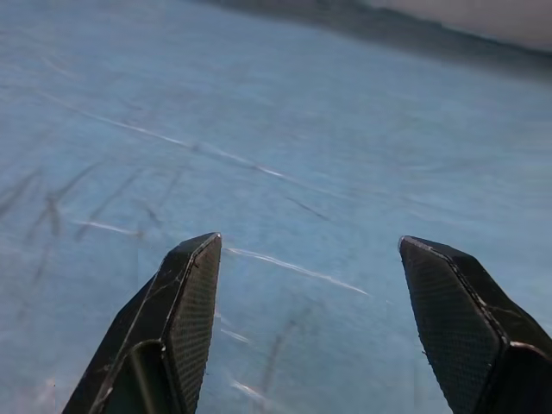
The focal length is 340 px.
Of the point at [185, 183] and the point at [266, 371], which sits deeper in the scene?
the point at [185, 183]
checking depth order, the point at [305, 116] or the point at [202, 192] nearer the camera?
the point at [202, 192]
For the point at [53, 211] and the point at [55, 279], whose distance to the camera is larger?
the point at [53, 211]
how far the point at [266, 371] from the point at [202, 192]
0.097 m
